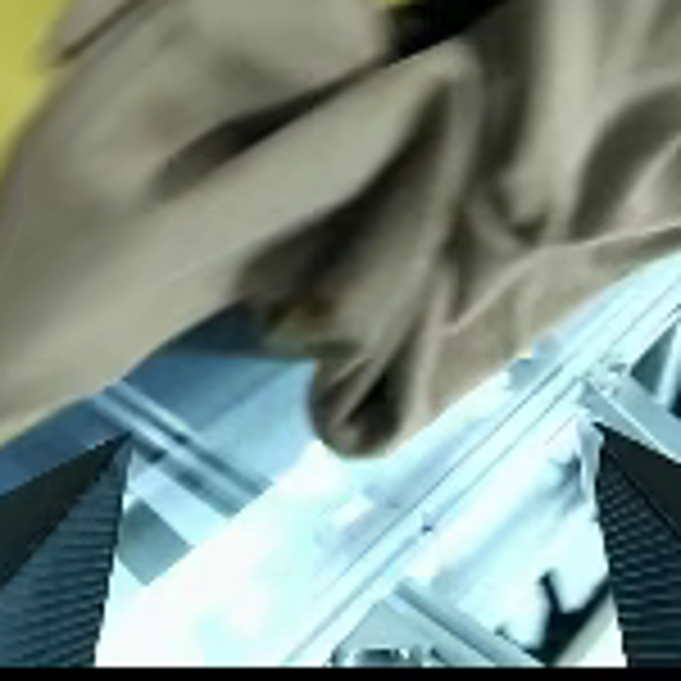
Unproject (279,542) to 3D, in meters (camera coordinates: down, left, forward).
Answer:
(0.079, 0.024, 0.431)

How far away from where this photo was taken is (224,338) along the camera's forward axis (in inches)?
13.62

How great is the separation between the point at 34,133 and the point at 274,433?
0.17 metres

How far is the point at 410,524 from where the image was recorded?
495 millimetres

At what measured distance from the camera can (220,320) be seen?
1.115 feet

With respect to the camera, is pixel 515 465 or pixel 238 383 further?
pixel 515 465

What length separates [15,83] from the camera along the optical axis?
9.47 inches

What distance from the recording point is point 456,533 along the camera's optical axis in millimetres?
530

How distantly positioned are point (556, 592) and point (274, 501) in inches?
14.97

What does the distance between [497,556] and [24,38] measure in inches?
18.37

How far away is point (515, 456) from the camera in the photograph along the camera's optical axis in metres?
0.54

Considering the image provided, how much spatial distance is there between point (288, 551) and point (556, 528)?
280mm

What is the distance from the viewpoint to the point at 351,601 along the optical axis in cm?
46.2

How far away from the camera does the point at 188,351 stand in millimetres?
334

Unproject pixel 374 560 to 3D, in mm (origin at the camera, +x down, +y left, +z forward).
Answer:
(96, -15, 477)

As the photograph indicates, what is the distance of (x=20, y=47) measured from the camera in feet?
0.78

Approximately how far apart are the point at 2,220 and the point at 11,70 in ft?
0.11

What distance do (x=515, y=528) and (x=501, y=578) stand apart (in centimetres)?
3.2

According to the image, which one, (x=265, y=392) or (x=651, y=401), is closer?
(x=265, y=392)

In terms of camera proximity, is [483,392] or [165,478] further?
[483,392]

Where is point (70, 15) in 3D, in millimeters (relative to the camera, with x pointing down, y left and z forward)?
(-73, 60, 242)
